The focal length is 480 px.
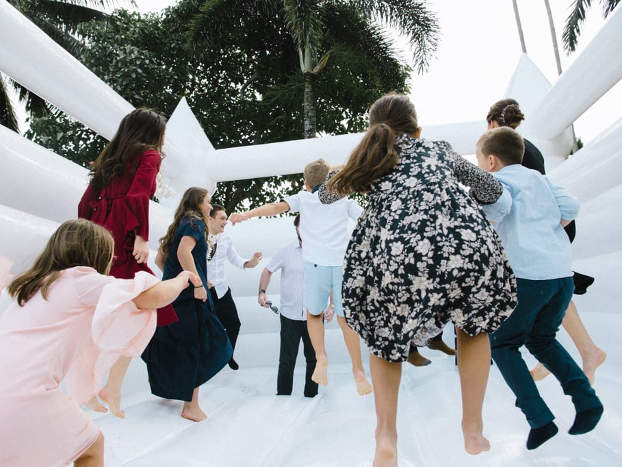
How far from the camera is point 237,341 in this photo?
453cm

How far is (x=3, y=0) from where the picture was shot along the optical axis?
2677mm

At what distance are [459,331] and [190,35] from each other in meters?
10.2

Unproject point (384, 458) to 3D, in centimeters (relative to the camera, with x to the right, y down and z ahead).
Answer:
(25, 75, 161)

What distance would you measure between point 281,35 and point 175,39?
2.81m

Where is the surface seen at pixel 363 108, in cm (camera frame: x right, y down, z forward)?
(148, -351, 1351)

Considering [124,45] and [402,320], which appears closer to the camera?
[402,320]

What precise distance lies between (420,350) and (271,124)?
33.0 ft

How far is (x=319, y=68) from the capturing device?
1102 centimetres

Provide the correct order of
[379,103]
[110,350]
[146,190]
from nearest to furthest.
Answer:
1. [110,350]
2. [379,103]
3. [146,190]

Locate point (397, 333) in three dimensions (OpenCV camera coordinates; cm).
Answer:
(30, 34, 164)

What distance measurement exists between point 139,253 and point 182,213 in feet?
2.35

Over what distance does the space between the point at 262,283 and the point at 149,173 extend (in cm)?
186

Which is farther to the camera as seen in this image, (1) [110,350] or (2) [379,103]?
(2) [379,103]

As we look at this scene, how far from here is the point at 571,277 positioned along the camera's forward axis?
1992 mm

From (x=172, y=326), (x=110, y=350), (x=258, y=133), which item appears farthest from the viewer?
(x=258, y=133)

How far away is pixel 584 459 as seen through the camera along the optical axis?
1.77 metres

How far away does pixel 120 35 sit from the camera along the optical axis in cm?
1160

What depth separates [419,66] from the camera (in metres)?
9.48

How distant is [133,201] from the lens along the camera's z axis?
2364mm

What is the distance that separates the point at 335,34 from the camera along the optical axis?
11.0 m

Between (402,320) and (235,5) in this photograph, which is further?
(235,5)

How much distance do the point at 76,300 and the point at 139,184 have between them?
3.07ft
